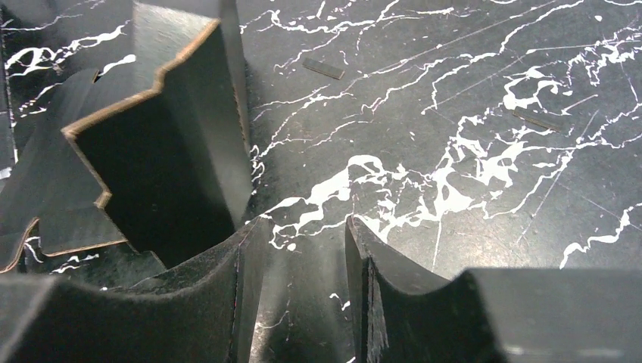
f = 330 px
How far am I from the small scrap at pixel [313, 64], measured at the fingertips?
approximately 133 mm
